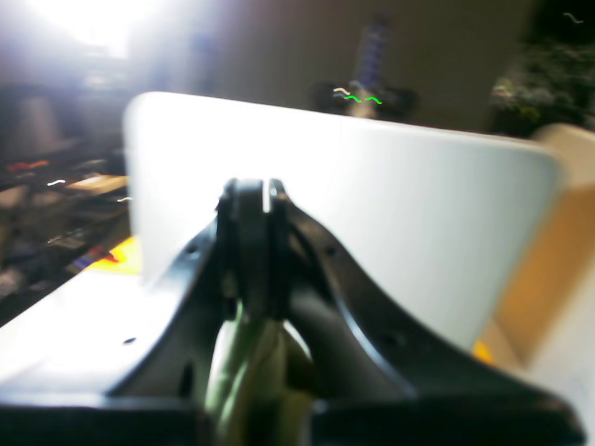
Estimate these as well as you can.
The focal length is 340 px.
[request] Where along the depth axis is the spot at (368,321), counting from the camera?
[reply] About 2.5 in.
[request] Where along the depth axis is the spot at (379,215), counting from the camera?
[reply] About 22.8 in.
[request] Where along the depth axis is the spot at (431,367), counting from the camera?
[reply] About 2.2 in.
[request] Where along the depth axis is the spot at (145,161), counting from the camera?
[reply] About 25.6 in.
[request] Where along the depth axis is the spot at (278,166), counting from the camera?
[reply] About 22.9 in.
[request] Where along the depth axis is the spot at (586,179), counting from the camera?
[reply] About 26.2 in.
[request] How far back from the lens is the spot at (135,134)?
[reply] It's 25.0 in away.
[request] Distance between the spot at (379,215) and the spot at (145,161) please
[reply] approx 17.9 in
